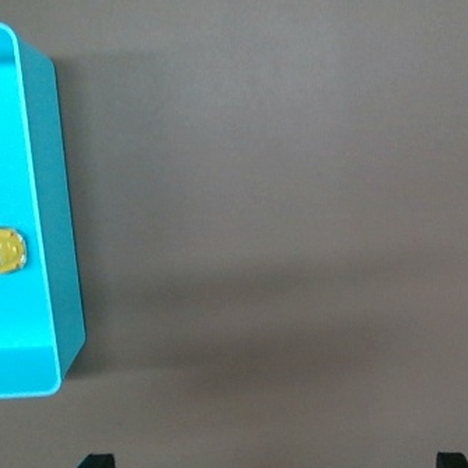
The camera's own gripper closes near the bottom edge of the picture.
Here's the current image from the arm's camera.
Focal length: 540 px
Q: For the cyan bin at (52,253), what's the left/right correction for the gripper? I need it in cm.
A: It comes to 22.0 cm left.
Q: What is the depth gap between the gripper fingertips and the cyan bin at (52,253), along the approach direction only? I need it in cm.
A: Estimated 31.7 cm.
